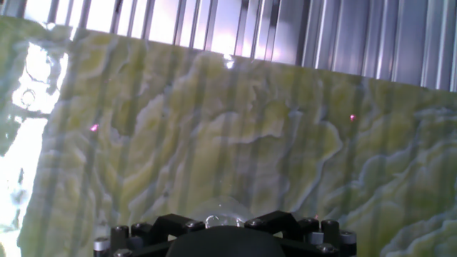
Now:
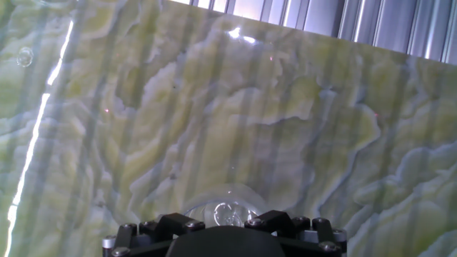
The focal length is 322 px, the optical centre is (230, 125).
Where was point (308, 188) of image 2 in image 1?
[284, 197]
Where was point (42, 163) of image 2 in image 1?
[48, 190]
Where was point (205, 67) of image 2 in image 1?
[189, 97]
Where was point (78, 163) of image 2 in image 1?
[81, 188]
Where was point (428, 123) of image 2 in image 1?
[383, 134]
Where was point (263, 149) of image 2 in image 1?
[244, 165]
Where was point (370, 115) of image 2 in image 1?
[333, 130]
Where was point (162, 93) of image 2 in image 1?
[152, 121]
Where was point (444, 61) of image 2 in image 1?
[393, 80]
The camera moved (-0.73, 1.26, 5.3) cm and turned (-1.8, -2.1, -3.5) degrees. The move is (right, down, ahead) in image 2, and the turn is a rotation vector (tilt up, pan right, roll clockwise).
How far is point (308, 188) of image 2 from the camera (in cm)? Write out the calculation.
Match in image 1: (284, 197)
Lens distortion: small
With the camera's turn undone = (284, 197) rotated by (1.8, 2.1, 3.5) degrees = (292, 190)
Parallax in x = 292 - 308 = -16 px
Pixels from centre = 292 - 230 = 62 px
Depth = (focal length · move right - pixels from centre · move ahead) / parallax = (322 · (-0.73) - 62 · 5.3) / (-16) = (-235.06 - 328.6) / (-16) = -563.66 / (-16) = 35.2 cm
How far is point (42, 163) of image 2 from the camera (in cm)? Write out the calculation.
Match in image 1: (48, 190)
Lens distortion: small
With the camera's turn undone = (48, 190) rotated by (1.8, 2.1, 3.5) degrees = (61, 168)
Parallax in x = 61 - 42 = 19 px
Pixels from centre = 61 - 230 = -169 px
Depth = (focal length · move right - pixels from centre · move ahead) / parallax = (322 · (-0.73) - (-169) · 5.3) / 19 = (-235.06 - (-895.7)) / 19 = 660.64 / 19 = 34.8 cm
